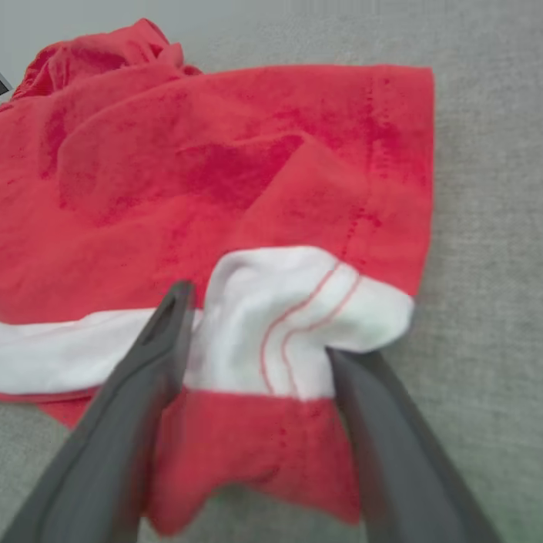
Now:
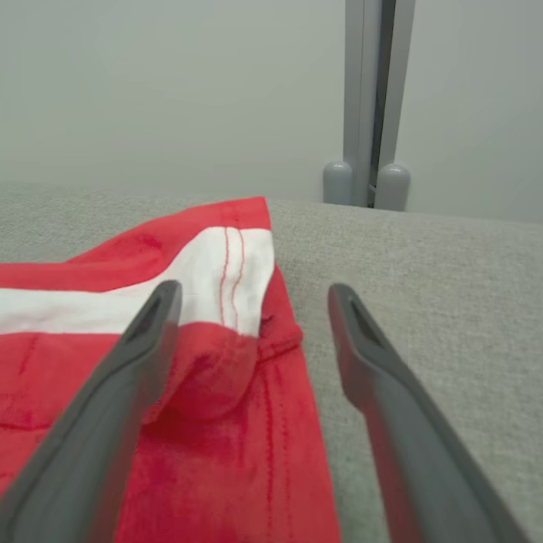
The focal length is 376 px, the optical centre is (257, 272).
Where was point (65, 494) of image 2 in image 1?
on the gripper
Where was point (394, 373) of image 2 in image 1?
on the gripper
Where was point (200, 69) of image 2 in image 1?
out of view
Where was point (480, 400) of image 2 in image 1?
out of view
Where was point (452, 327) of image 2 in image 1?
out of view
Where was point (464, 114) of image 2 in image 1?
out of view
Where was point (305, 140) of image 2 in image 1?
out of view
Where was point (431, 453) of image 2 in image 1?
on the gripper
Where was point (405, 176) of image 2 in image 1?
out of view
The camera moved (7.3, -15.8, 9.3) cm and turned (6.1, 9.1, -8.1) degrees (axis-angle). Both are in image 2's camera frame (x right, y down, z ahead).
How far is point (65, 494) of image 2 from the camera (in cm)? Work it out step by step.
In image 1: it moves with the camera, so can't triangulate
Depth ≈ 5.4 cm
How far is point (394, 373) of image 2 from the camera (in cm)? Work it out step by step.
In image 1: it moves with the camera, so can't triangulate
Depth ≈ 7.8 cm
